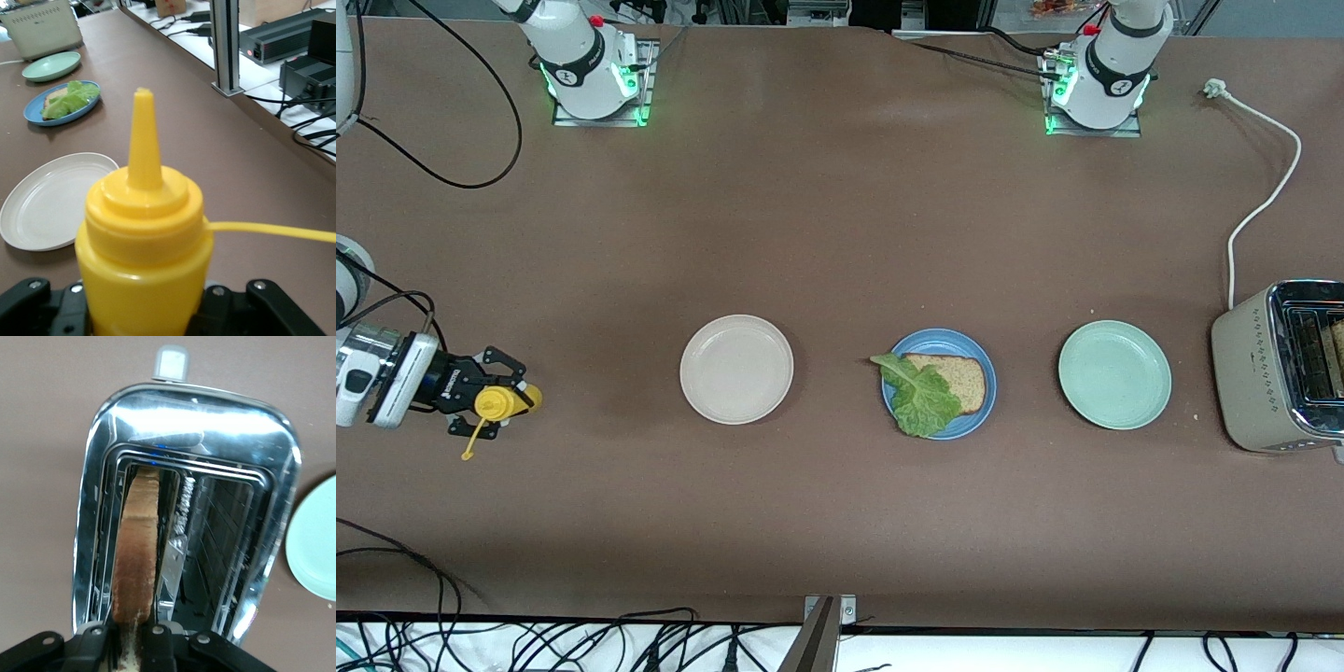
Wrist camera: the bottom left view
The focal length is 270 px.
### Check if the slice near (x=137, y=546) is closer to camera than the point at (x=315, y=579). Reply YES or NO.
YES

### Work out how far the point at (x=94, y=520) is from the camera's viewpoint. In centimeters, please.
19.4 cm

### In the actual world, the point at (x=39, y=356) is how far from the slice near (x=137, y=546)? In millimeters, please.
323 mm

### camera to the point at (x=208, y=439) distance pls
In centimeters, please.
17.9 cm

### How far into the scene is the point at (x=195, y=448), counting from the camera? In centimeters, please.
18.0 cm

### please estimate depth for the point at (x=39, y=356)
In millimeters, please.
324 mm

